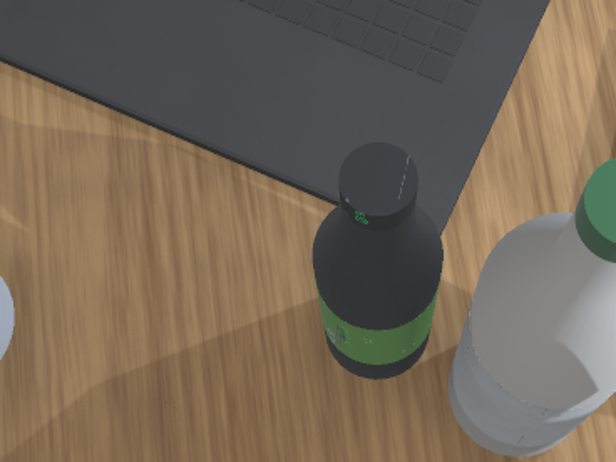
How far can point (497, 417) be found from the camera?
1.737 feet

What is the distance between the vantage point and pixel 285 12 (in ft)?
2.287

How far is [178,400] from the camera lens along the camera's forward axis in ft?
2.084

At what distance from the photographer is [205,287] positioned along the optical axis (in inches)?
25.83

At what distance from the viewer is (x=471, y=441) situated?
618 millimetres

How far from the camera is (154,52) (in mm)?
694
